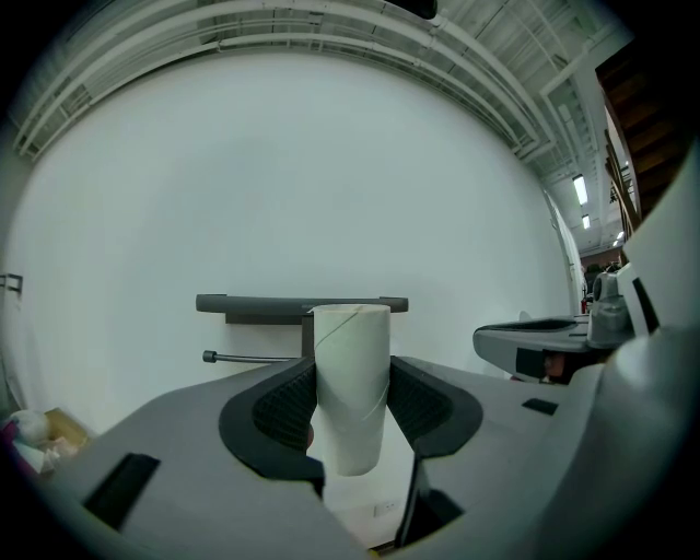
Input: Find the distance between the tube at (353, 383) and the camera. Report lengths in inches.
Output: 3.7
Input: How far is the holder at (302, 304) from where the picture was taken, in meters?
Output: 0.198
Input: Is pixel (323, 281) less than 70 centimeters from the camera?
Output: yes
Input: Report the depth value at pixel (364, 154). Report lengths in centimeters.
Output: 37.7
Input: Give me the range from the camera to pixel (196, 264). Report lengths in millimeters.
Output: 241
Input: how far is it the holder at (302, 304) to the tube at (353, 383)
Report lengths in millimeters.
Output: 126
